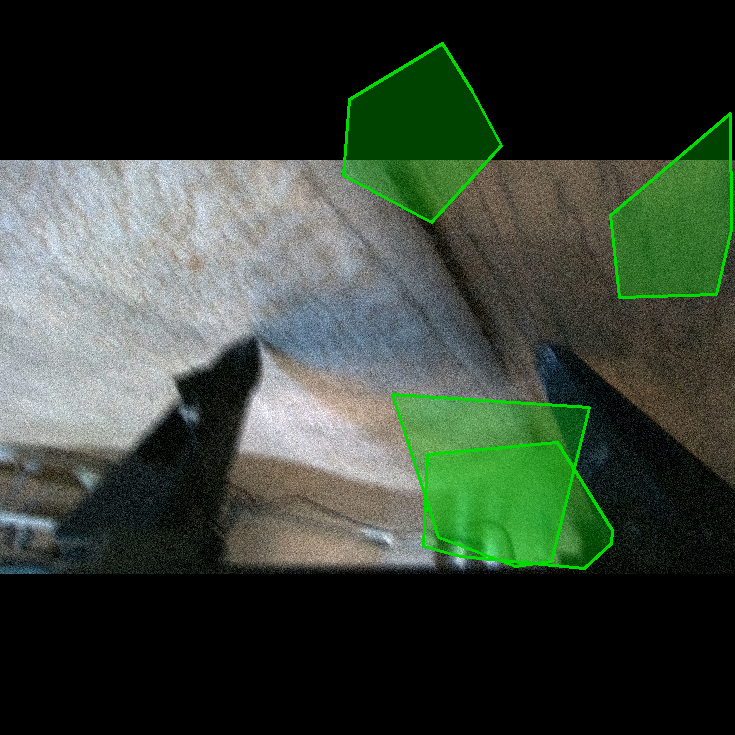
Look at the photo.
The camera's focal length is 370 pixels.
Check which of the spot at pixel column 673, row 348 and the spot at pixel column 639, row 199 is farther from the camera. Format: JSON {"value": "spot at pixel column 673, row 348"}
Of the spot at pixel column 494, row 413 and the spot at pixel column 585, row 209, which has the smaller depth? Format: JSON {"value": "spot at pixel column 585, row 209"}
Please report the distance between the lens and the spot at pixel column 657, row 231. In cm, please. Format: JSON {"value_cm": 7.6}
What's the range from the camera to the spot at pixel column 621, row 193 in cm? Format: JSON {"value_cm": 7.0}
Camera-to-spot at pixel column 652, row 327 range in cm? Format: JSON {"value_cm": 10.1}
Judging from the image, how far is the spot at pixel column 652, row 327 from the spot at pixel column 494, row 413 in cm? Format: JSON {"value_cm": 7.2}
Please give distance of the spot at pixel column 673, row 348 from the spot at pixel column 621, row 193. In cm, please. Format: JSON {"value_cm": 6.1}
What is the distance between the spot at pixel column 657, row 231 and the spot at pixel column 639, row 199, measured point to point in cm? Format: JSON {"value_cm": 1.0}
